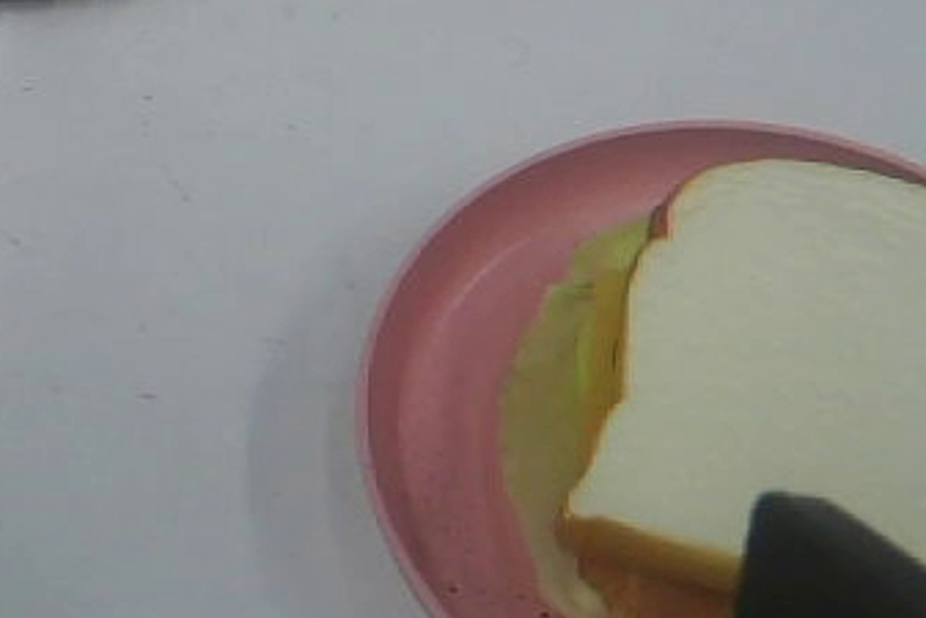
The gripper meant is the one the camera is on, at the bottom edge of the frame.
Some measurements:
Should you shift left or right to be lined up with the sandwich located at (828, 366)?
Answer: With the gripper as reference, the sandwich located at (828, 366) sits to the right.
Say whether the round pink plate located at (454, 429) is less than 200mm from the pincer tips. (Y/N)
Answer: N
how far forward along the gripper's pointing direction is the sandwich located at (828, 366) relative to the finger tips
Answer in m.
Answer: For the fingertips to be even with the sandwich located at (828, 366), the arm must advance 0.212m.
